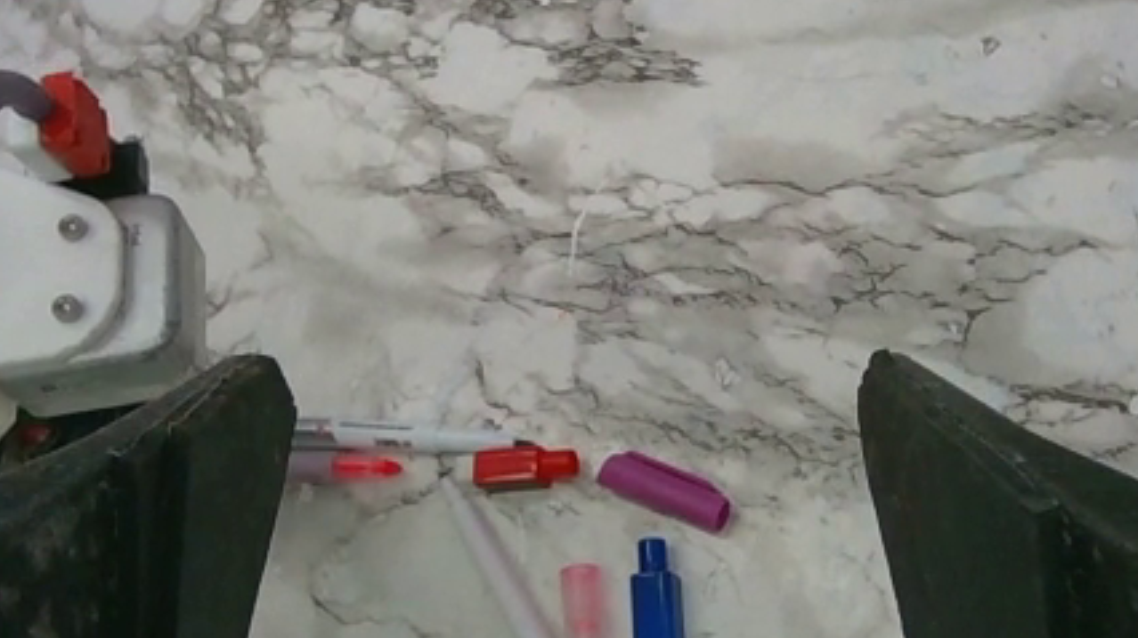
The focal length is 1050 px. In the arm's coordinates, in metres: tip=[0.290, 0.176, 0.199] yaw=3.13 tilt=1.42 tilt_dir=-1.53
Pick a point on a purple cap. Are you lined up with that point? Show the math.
Purple cap: pixel (634, 476)
Spot straight below the gripper: (821, 622)
Error right in the picture ≈ -0.052 m
Error up in the picture ≈ 0.046 m
Picture right, in the arm's axes = (cos(yaw), sin(yaw)) = (cos(3.13), sin(3.13)) = (-1.000, 0.012)
Picture up, in the arm's axes = (-sin(yaw), cos(yaw)) = (-0.012, -1.000)
Move = error right * picture right + error up * picture up = -0.052 * (-1.000, 0.012) + 0.046 * (-0.012, -1.000) = (0.051, -0.047) m
New position = tip + move = (0.290, 0.176) + (0.051, -0.047) = (0.341, 0.129) m
Length of the move = sqrt(0.051^2 + (-0.047)^2) = 0.069 m
Lined up (within 0.02 m)? 0.069 >= 0.02, so no
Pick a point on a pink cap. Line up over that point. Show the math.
Pink cap: pixel (581, 583)
Spot straight below the gripper: (821, 622)
Error right in the picture ≈ -0.072 m
Error up in the picture ≈ 0.017 m
Picture right, in the arm's axes = (cos(yaw), sin(yaw)) = (cos(3.13), sin(3.13)) = (-1.000, 0.012)
Picture up, in the arm's axes = (-sin(yaw), cos(yaw)) = (-0.012, -1.000)
Move = error right * picture right + error up * picture up = -0.072 * (-1.000, 0.012) + 0.017 * (-0.012, -1.000) = (0.072, -0.018) m
New position = tip + move = (0.290, 0.176) + (0.072, -0.018) = (0.362, 0.158) m
Length of the move = sqrt(0.072^2 + (-0.018)^2) = 0.074 m
Lined up to begin with (within 0.02 m)? 0.074 >= 0.02, so no
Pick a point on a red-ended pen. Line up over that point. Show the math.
Red-ended pen: pixel (343, 465)
Spot straight below the gripper: (821, 622)
Error right in the picture ≈ -0.160 m
Error up in the picture ≈ 0.064 m
Picture right, in the arm's axes = (cos(yaw), sin(yaw)) = (cos(3.13), sin(3.13)) = (-1.000, 0.012)
Picture up, in the arm's axes = (-sin(yaw), cos(yaw)) = (-0.012, -1.000)
Move = error right * picture right + error up * picture up = -0.160 * (-1.000, 0.012) + 0.064 * (-0.012, -1.000) = (0.159, -0.066) m
New position = tip + move = (0.290, 0.176) + (0.159, -0.066) = (0.449, 0.110) m
Length of the move = sqrt(0.159^2 + (-0.066)^2) = 0.172 m
Lined up to begin with (within 0.02 m)? 0.172 >= 0.02, so no
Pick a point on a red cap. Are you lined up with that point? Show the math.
Red cap: pixel (508, 465)
Spot straight below the gripper: (821, 622)
Error right in the picture ≈ -0.094 m
Error up in the picture ≈ 0.055 m
Picture right, in the arm's axes = (cos(yaw), sin(yaw)) = (cos(3.13), sin(3.13)) = (-1.000, 0.012)
Picture up, in the arm's axes = (-sin(yaw), cos(yaw)) = (-0.012, -1.000)
Move = error right * picture right + error up * picture up = -0.094 * (-1.000, 0.012) + 0.055 * (-0.012, -1.000) = (0.093, -0.056) m
New position = tip + move = (0.290, 0.176) + (0.093, -0.056) = (0.383, 0.120) m
Length of the move = sqrt(0.093^2 + (-0.056)^2) = 0.109 m
Lined up (within 0.02 m)? 0.109 >= 0.02, so no
